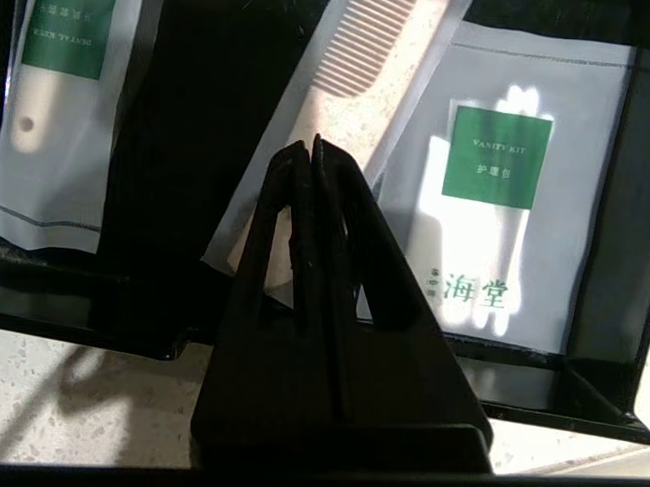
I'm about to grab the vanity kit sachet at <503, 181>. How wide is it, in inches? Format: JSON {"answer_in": 2.5}
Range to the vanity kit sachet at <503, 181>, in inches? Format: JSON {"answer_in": 6.8}
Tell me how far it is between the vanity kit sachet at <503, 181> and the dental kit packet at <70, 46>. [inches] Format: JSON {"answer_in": 5.5}
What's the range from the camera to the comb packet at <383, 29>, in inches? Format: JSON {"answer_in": 6.8}
